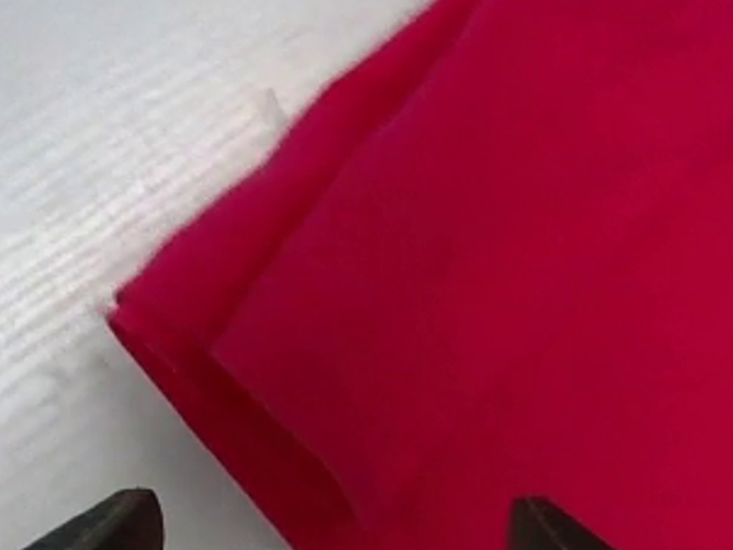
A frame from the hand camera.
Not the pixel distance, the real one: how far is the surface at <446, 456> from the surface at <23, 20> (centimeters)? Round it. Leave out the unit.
13
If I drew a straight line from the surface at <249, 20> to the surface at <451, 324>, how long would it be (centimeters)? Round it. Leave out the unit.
8
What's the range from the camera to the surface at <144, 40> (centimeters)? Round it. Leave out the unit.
21
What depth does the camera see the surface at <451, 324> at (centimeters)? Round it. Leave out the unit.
21
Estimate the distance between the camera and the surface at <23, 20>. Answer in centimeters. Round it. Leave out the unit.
21
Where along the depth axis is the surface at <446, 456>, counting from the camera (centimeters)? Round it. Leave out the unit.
21
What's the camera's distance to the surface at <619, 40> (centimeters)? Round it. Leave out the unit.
21
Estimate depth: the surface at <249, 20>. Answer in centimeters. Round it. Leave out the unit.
21
